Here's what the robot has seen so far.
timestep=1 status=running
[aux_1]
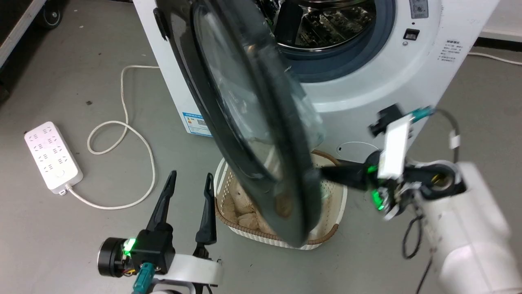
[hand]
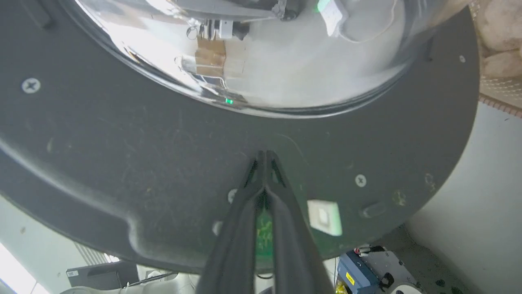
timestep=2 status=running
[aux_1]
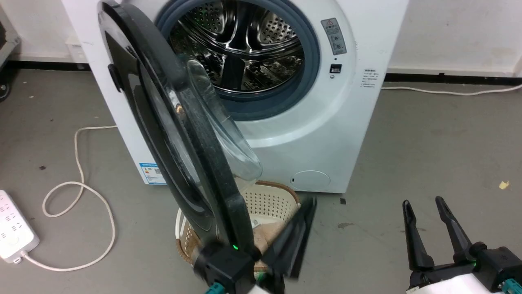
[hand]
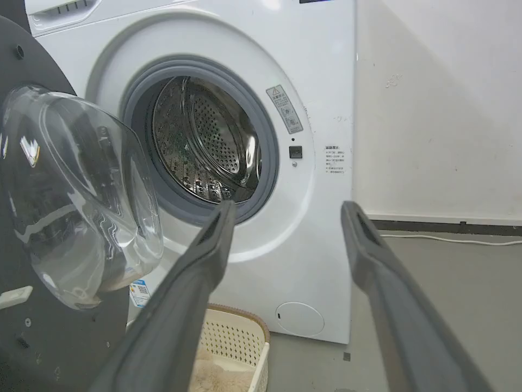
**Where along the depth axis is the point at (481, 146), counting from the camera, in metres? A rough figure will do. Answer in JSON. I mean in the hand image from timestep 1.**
{"result_m": 0.39}

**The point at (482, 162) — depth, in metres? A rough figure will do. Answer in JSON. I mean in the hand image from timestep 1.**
{"result_m": 0.39}

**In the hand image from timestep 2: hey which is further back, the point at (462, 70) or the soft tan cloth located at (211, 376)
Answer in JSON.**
{"result": "point at (462, 70)"}

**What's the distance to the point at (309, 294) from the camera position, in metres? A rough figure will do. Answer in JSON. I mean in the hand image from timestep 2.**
{"result_m": 0.56}

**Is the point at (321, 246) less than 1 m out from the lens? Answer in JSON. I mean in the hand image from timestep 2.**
{"result": true}

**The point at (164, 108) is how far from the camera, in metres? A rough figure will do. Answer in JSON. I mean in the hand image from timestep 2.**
{"result_m": 0.63}

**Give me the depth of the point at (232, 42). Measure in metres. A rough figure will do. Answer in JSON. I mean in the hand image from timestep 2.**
{"result_m": 0.41}

